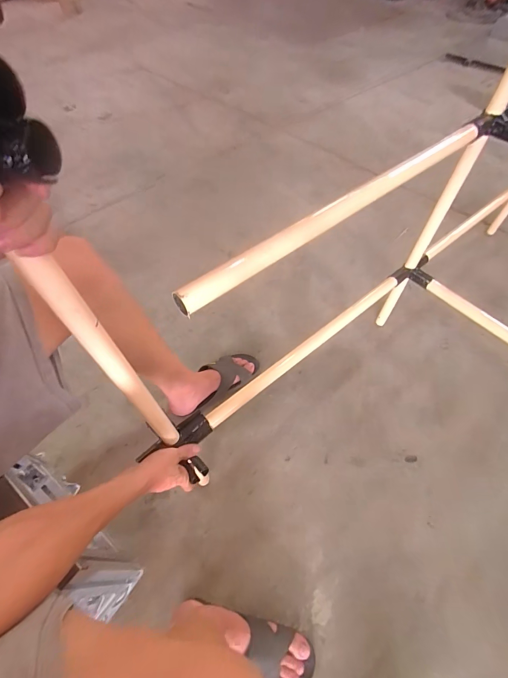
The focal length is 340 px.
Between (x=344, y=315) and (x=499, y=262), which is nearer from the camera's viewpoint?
(x=344, y=315)

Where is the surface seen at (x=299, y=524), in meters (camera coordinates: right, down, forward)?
(0.095, 0.395, 0.733)

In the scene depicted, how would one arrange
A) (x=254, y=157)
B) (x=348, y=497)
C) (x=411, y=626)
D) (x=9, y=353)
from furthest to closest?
(x=254, y=157) > (x=348, y=497) > (x=411, y=626) > (x=9, y=353)

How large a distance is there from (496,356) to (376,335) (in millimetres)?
321

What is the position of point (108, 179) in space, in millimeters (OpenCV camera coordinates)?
(-634, -693, 1432)

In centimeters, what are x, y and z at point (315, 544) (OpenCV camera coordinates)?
(12.4, 42.2, 70.9)

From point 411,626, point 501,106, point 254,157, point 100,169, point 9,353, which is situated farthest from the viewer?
point 254,157

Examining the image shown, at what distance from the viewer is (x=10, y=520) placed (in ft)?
1.08

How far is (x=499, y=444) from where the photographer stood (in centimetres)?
81.7

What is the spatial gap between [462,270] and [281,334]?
714mm

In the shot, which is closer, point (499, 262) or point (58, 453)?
point (58, 453)

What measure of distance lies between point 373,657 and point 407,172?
80.4 cm

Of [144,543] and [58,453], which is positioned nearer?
[144,543]

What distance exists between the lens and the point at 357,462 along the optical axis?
31.35 inches

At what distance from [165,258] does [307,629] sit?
3.636ft

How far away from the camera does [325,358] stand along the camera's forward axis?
938 mm

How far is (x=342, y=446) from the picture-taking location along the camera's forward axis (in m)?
0.81

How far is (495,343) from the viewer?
3.223 ft

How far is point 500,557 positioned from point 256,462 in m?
0.49

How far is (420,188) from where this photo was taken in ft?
4.89

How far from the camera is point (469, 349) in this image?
3.211ft

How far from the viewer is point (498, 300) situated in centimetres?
111.8

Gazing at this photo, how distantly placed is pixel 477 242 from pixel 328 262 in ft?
1.97
